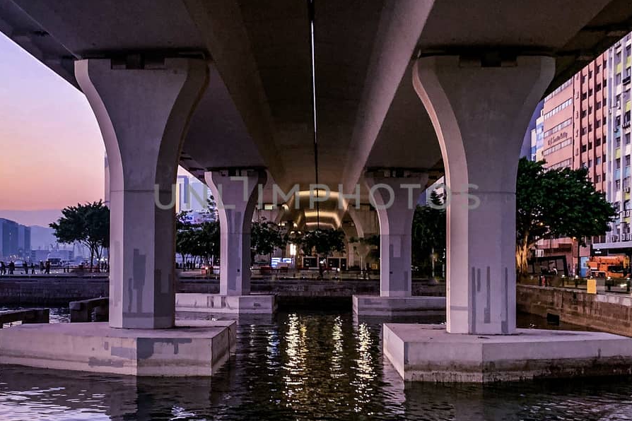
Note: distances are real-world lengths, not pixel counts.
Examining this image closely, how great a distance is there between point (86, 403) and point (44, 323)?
17.7 meters

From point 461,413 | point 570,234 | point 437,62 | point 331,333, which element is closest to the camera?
point 461,413

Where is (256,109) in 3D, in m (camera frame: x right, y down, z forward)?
(-2.63, -4.47, 38.82)

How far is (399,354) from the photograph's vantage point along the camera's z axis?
86.8 ft

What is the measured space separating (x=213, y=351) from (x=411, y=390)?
246 inches

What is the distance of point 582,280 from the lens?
62106mm

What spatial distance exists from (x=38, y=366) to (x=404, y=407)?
1249 cm

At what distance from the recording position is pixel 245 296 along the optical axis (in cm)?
5426

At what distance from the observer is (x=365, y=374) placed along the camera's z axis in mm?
27091

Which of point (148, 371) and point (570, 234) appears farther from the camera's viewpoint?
point (570, 234)

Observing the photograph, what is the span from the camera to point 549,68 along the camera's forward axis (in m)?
25.9

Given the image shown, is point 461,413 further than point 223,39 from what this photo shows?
No

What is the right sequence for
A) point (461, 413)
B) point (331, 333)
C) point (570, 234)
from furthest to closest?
point (570, 234) > point (331, 333) > point (461, 413)

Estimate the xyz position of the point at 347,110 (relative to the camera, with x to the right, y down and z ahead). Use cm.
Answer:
(150, -476, 4201)

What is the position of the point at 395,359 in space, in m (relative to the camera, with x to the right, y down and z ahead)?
(2.45, 4.60, 27.35)

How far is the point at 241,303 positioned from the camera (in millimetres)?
53739

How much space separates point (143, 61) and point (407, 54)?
813 cm

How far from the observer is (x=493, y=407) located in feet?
70.4

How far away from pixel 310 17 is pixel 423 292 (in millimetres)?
45278

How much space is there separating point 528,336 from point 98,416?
44.6ft

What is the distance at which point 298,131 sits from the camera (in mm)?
48453

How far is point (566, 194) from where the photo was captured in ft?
248

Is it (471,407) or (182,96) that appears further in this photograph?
(182,96)
